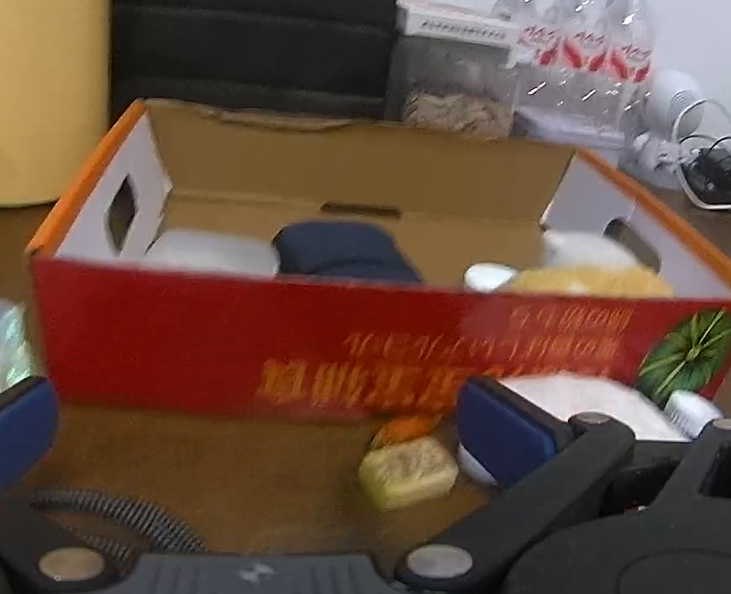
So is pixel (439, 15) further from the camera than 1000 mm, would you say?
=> no
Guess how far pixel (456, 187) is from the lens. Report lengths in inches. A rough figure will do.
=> about 18 in
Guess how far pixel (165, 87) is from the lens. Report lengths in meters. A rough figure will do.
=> about 0.50 m
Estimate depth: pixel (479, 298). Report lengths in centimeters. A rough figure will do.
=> about 23 cm
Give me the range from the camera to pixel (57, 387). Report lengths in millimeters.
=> about 230 mm
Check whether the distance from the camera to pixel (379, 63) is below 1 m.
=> yes
